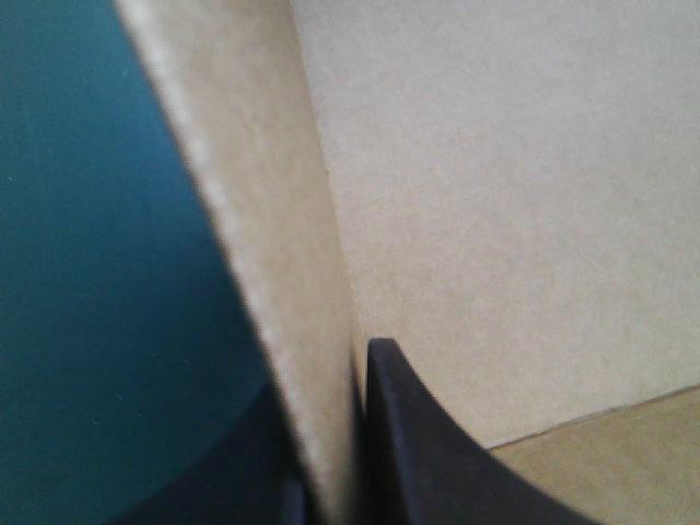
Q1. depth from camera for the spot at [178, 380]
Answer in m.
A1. around 0.227 m

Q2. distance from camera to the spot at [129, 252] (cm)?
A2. around 22.3 cm

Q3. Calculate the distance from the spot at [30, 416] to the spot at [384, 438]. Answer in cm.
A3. around 19.1 cm

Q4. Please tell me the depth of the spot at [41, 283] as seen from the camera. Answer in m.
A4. around 0.218 m

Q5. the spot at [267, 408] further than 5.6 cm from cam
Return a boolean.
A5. true

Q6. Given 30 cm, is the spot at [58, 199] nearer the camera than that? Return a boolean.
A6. true

